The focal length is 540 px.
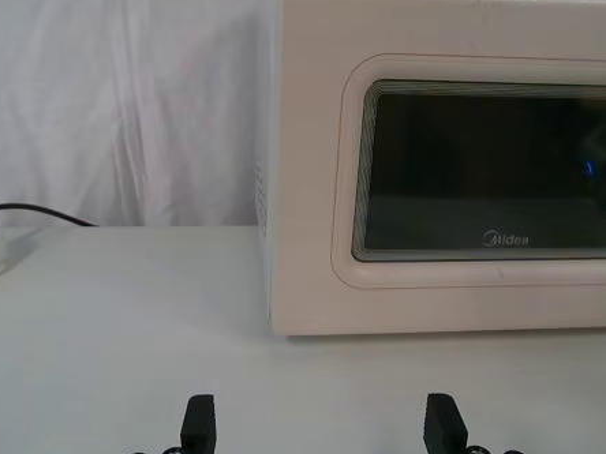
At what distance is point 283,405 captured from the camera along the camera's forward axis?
1.143 ft

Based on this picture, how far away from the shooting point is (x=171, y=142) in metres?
0.664

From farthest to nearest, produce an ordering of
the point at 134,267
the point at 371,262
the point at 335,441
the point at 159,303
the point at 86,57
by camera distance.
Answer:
1. the point at 86,57
2. the point at 134,267
3. the point at 159,303
4. the point at 371,262
5. the point at 335,441

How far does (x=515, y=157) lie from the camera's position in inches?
14.52

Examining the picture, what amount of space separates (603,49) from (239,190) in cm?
45.5

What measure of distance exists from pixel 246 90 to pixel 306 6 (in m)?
0.355

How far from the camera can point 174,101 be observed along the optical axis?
64.5 cm

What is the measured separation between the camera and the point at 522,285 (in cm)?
40.4

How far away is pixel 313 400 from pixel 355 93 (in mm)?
198

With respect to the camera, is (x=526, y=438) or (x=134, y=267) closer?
(x=526, y=438)

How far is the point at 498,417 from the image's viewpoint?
344mm

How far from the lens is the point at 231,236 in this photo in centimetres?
61.0

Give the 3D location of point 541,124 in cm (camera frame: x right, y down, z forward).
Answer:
(15.7, -6.8, 36.0)

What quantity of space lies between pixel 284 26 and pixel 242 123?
1.191 ft

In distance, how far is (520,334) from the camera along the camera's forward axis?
1.427 feet

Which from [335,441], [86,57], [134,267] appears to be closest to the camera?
[335,441]

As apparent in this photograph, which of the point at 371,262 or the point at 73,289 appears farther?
the point at 73,289

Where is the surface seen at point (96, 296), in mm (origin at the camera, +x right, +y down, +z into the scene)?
(-182, 61, 471)

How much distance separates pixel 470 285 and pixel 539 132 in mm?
117

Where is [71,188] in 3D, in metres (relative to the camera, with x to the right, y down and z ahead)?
(-0.290, -0.048, 0.669)

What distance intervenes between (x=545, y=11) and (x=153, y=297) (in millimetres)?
367

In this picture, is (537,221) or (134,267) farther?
(134,267)

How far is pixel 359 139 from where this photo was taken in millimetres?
345
